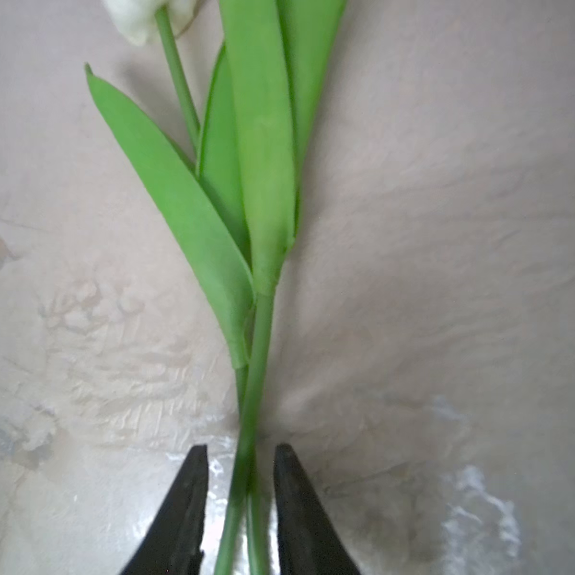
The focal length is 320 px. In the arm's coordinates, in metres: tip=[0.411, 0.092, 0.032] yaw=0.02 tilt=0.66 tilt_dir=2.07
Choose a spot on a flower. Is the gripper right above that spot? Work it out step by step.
Flower: at (132, 27)
Going straight down, the gripper lands at: (244, 459)
Error right in the picture ≈ -0.040 m
Error up in the picture ≈ 0.142 m
Picture right, in the arm's axes = (cos(yaw), sin(yaw)) = (cos(0.02), sin(0.02)) = (1.000, 0.020)
Picture up, in the arm's axes = (-sin(yaw), cos(yaw)) = (-0.020, 1.000)
Move = error right · picture right + error up · picture up = -0.040 · (1.000, 0.020) + 0.142 · (-0.020, 1.000) = (-0.043, 0.141) m
New position = tip + move = (0.411, 0.092) + (-0.043, 0.141) = (0.368, 0.233) m
Distance to move = √((-0.043)² + 0.141²) = 0.147 m
Lined up (within 0.02 m)? 0.147 ≥ 0.02, so no
